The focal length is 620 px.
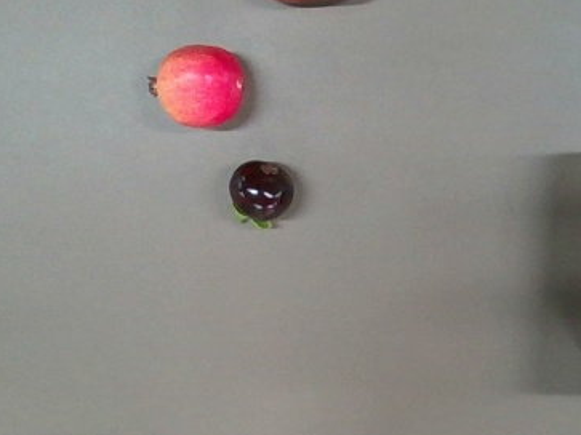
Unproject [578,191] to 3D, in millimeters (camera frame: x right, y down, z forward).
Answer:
(286, -26, 598)

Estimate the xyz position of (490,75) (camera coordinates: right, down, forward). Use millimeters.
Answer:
(193, -136, 594)

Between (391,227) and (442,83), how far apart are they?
14.9cm

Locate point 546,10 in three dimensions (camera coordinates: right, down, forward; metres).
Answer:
(0.241, -0.195, 0.579)

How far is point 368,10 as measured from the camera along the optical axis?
599 mm

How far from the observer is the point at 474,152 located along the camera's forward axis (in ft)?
1.99

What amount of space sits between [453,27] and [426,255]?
221mm

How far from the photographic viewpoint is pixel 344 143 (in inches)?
24.37

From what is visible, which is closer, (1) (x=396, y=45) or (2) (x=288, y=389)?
(1) (x=396, y=45)

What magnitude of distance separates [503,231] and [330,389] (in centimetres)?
24.7

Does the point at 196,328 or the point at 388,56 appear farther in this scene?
the point at 196,328

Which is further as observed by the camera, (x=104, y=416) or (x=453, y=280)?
(x=104, y=416)

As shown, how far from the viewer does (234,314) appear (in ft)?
2.16

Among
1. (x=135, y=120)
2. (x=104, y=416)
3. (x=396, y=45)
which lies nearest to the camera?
(x=396, y=45)

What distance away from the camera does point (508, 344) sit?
24.70 inches

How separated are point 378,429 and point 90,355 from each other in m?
0.33

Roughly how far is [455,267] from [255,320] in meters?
0.22

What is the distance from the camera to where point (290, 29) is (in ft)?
2.00

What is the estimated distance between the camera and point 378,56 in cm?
60.4

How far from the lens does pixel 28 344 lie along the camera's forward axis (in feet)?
2.27

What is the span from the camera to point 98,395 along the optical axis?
69.1 centimetres

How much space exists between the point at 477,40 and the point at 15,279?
1.759 ft

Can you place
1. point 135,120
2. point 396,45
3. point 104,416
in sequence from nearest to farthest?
point 396,45
point 135,120
point 104,416
